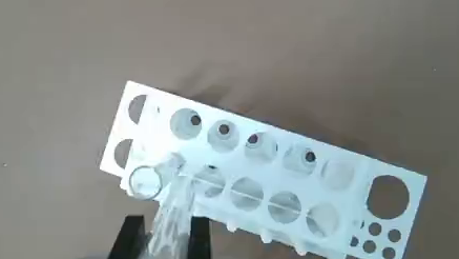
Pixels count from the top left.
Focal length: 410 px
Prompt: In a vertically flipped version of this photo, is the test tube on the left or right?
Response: left

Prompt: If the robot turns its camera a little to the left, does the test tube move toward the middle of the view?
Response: yes

